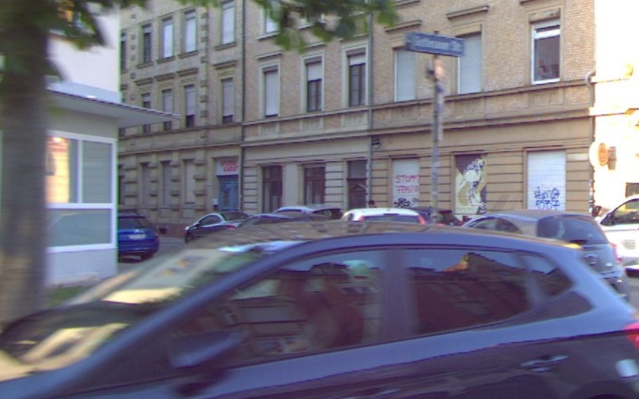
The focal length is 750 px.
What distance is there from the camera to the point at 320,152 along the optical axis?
30175 mm

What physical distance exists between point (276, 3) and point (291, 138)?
1046 inches

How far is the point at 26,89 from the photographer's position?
15.6 feet

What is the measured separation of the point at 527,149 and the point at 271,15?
61.7 ft

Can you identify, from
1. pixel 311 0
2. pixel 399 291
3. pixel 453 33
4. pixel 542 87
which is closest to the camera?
pixel 399 291

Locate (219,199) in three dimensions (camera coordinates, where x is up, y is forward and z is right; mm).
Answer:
(7, 36747, -4452)

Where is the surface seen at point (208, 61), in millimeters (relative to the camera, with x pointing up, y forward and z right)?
(6183, 36780, -4982)

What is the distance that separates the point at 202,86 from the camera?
3701 cm

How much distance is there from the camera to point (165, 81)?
39.6 meters

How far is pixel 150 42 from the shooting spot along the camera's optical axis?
40749 millimetres

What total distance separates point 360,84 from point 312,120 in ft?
10.4

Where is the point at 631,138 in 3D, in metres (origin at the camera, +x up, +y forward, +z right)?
(1.65, 19.73, 8.68)

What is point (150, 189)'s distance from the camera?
40605 mm

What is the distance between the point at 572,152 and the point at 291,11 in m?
17.7

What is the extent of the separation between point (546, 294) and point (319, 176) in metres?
27.4

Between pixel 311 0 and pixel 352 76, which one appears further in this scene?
pixel 352 76

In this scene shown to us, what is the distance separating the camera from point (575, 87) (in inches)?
830

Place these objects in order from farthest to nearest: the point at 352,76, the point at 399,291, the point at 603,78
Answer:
the point at 352,76 > the point at 603,78 > the point at 399,291

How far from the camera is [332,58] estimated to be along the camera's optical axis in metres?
29.7

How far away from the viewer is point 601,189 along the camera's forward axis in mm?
20227

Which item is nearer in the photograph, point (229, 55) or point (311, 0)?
point (311, 0)

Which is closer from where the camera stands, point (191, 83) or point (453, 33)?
point (453, 33)

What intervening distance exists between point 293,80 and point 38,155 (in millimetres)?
27257
